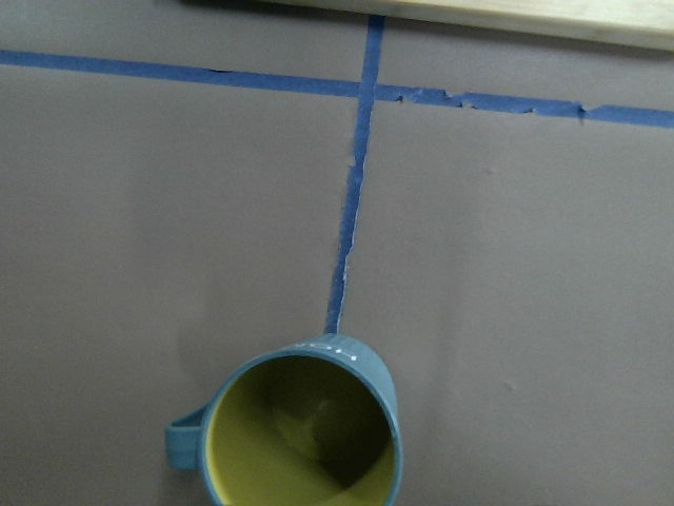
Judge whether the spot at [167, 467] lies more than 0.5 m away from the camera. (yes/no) No.
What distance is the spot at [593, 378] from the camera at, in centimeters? 27.6 cm.
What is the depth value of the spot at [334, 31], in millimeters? 303 mm.
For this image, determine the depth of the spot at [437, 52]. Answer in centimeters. 29.6 cm.
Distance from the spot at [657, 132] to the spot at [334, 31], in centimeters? 20.0 cm.
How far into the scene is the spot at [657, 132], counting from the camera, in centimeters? 28.0 cm.
